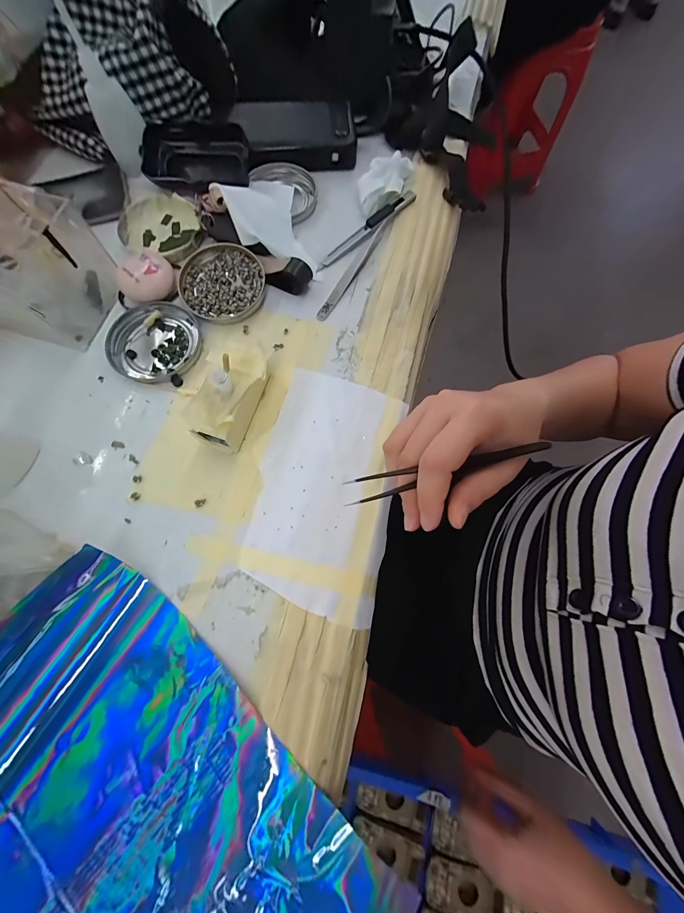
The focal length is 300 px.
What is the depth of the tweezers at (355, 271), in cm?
29.9
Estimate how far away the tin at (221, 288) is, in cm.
28.3
